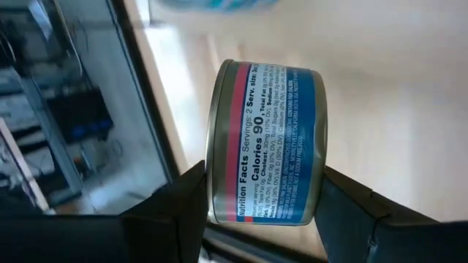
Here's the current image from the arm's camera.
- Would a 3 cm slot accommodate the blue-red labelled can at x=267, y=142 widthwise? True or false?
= False
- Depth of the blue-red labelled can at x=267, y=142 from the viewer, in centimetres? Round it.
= 9
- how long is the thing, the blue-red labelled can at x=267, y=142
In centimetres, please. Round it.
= 7
